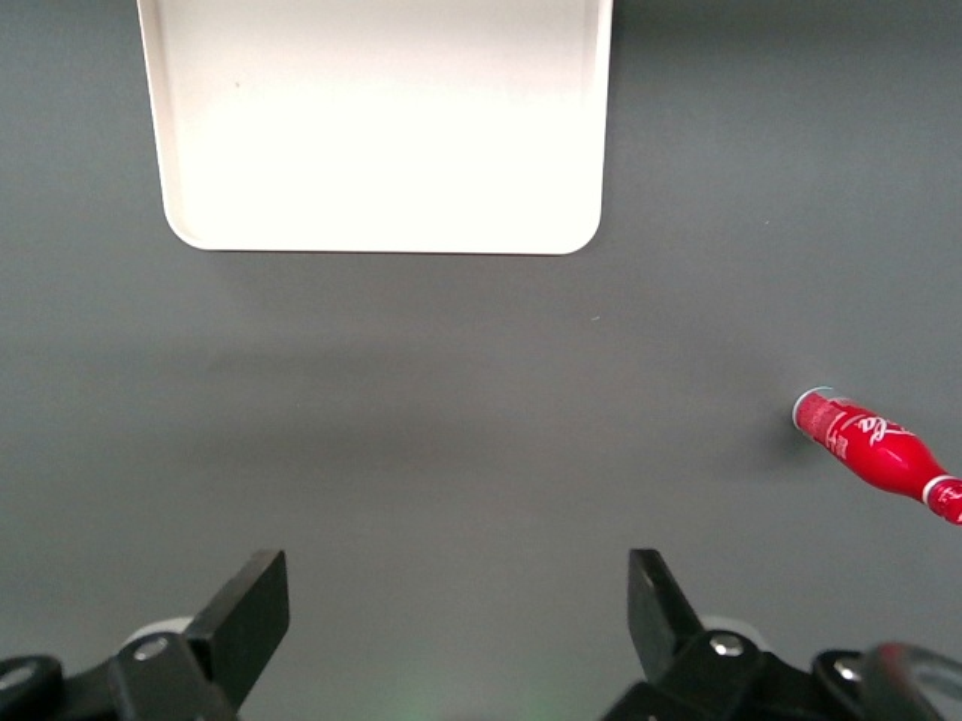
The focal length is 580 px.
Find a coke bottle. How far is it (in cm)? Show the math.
Location: (881, 451)
Edge pixels: (869, 482), (898, 424)
Apparent span = √((898 - 869)² + (482 - 424)²) = 65 px
Actual span ≈ 5.2 cm
Distance = focal length · actual span / apparent span = 580 · 5.2 / 65 = 46.4 cm
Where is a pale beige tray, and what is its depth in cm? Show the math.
Location: (376, 120)
Edge pixels: (154, 127), (605, 127)
Apparent span = 605 - 154 = 451 px
Actual span ≈ 37.7 cm
Distance = focal length · actual span / apparent span = 580 · 37.7 / 451 = 48.5 cm
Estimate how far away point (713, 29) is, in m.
0.471
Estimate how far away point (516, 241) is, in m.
0.513
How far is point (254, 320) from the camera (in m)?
0.529
